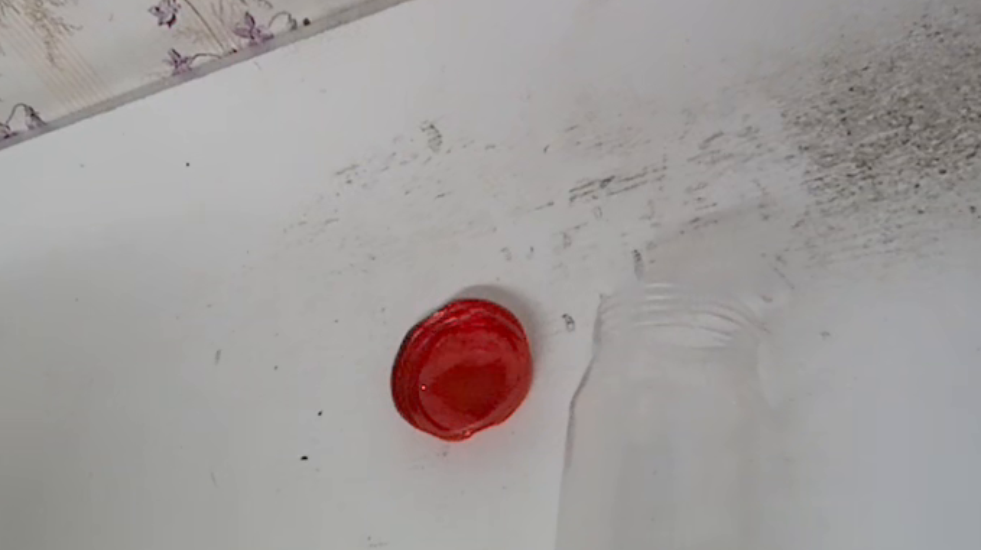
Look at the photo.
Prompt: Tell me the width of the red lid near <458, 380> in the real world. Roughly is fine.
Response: 6 cm

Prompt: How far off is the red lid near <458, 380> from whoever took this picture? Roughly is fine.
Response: 44 cm

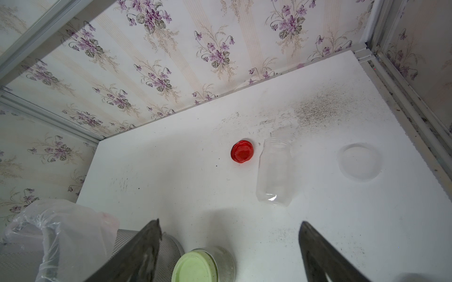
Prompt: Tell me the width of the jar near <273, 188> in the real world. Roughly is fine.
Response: 8 cm

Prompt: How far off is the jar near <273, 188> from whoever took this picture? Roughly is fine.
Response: 37 cm

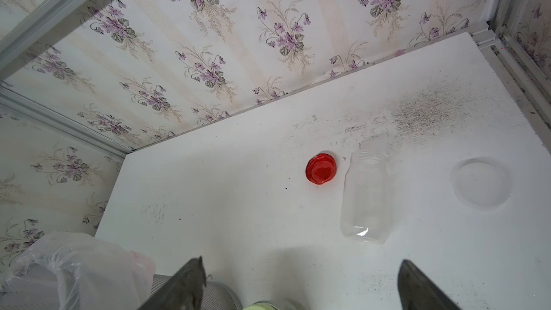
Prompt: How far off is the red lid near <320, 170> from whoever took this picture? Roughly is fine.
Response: 45 cm

